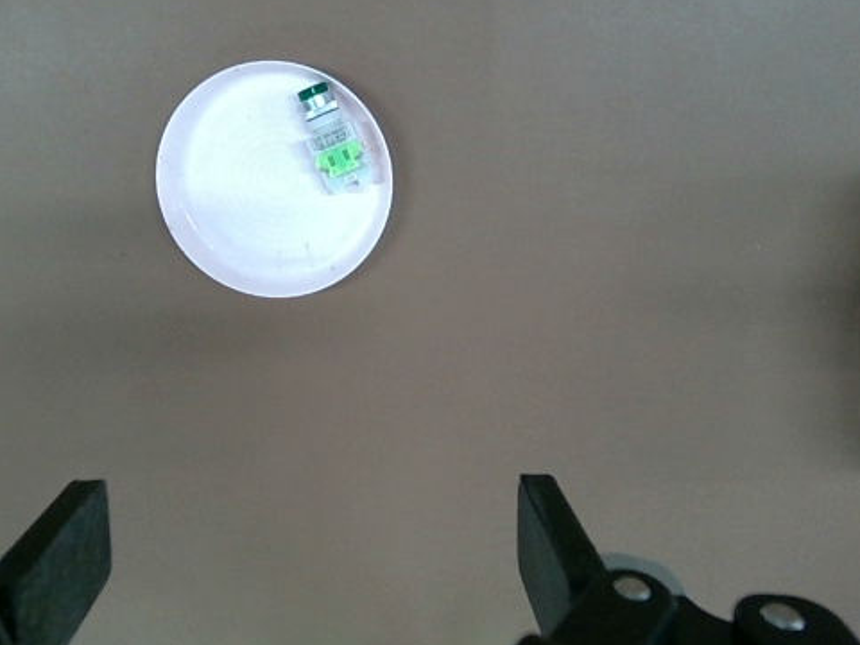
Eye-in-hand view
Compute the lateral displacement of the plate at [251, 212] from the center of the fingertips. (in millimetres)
My estimate is 79 millimetres to the left.
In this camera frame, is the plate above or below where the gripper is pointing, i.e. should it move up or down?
Shift up.
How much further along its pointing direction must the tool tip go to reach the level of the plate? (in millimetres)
About 398 millimetres.
